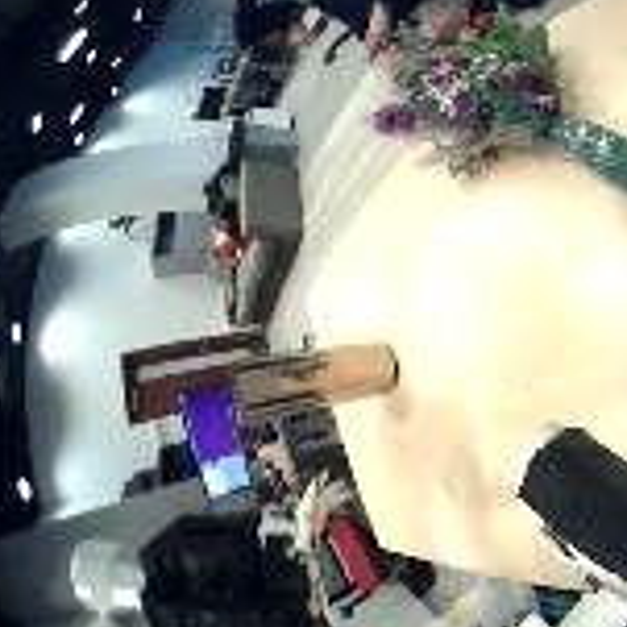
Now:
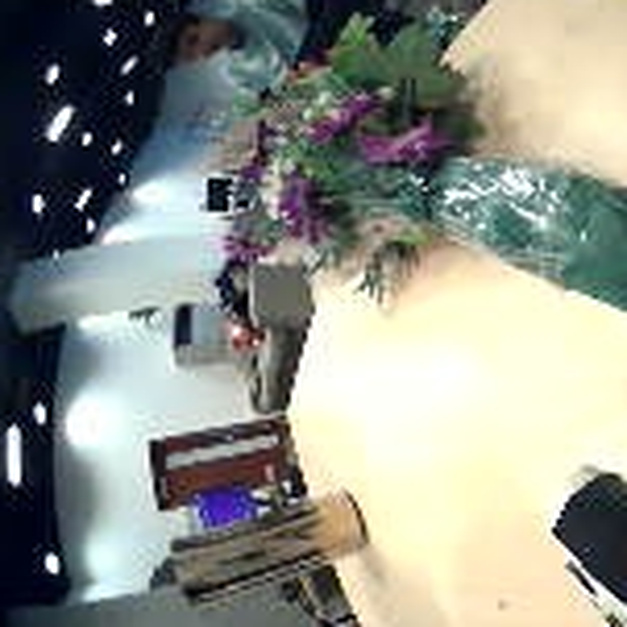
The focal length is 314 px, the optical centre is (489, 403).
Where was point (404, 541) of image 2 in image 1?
[445, 366]
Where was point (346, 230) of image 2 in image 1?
[486, 130]
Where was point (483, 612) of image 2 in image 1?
[511, 401]
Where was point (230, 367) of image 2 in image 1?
[206, 278]
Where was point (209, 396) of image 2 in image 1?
[183, 308]
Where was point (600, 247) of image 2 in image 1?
[625, 163]
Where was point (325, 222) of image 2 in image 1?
[477, 122]
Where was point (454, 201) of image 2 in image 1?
[564, 133]
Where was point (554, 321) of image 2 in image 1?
[589, 202]
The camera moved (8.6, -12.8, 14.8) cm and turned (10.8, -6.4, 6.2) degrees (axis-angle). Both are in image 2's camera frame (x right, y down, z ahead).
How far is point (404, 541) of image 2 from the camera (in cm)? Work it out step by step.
Same point in image 1: (445, 366)
Lens distortion: too large to triangulate
Estimated depth ~ 35.4 cm
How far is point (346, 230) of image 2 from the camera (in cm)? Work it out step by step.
Same point in image 1: (486, 130)
Lens distortion: too large to triangulate
Estimated depth ~ 16.6 cm
